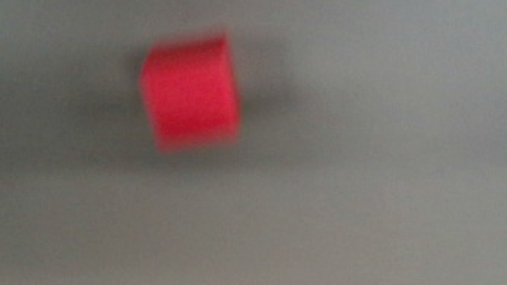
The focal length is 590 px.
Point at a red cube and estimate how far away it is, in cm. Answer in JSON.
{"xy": [189, 91], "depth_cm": 23.2}
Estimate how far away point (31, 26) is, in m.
0.259
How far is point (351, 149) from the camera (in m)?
0.282
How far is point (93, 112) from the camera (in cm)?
27.9
